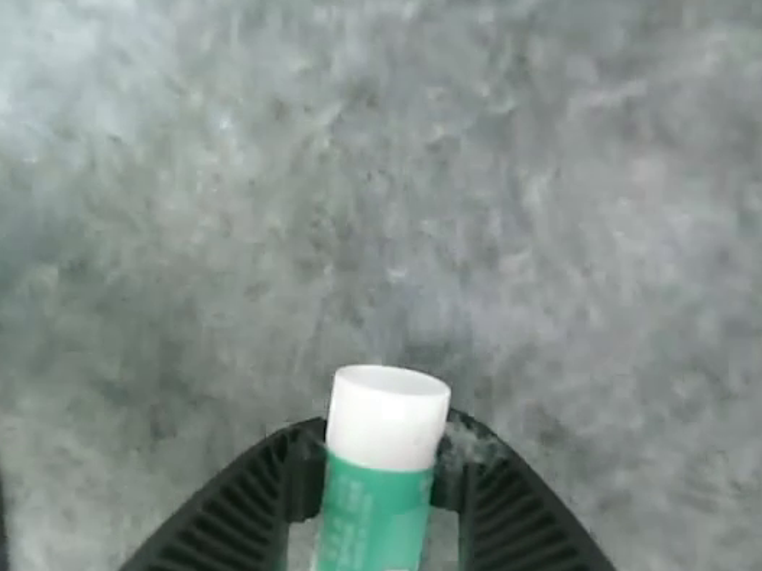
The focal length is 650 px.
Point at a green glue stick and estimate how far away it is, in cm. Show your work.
Position in the image: (386, 415)
Edges: (323, 517), (424, 534)
Apparent span = √((424 - 323)² + (534 - 517)²) = 102 px
Real span ≈ 1.8 cm
Depth = focal length · real span / apparent span = 650 · 1.8 / 102 = 11.5 cm
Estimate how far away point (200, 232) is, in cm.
12.6
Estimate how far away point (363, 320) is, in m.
0.13
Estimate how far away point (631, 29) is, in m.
0.12
